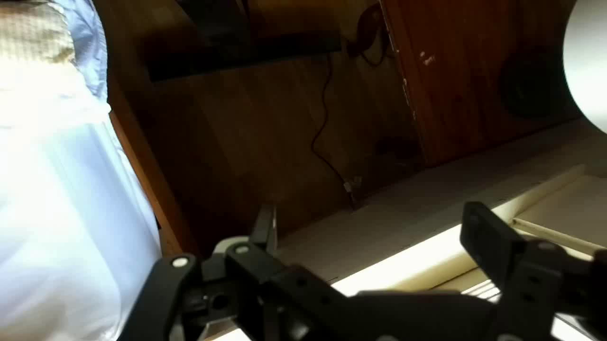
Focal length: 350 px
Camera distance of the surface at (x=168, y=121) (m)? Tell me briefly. It's roughly 1.250 m from the lens.
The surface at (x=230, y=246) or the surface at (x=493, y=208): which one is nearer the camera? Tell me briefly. The surface at (x=230, y=246), by the look of it.
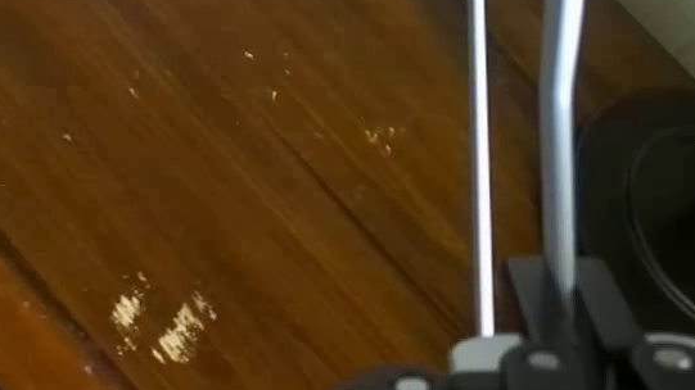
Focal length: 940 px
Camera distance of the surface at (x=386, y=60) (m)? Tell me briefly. It's roughly 0.437 m from the lens.
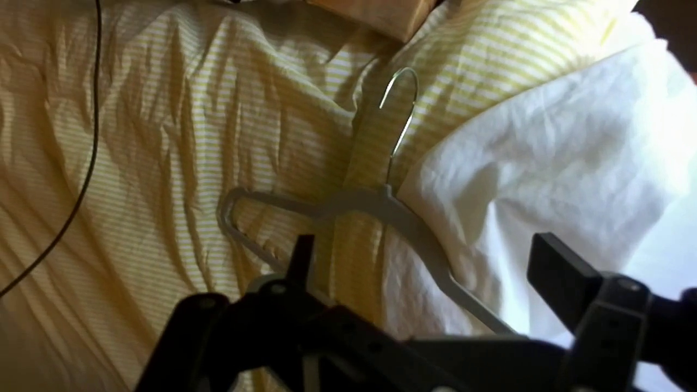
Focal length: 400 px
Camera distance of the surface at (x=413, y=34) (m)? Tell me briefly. It's roughly 0.315 m from the lens.
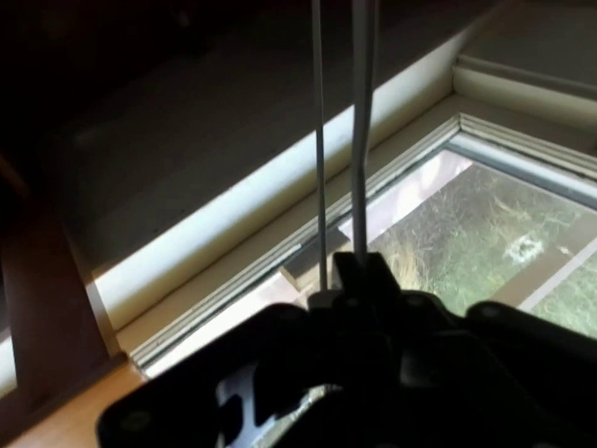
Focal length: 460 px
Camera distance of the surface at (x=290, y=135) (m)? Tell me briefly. It's roughly 0.640 m from the lens.
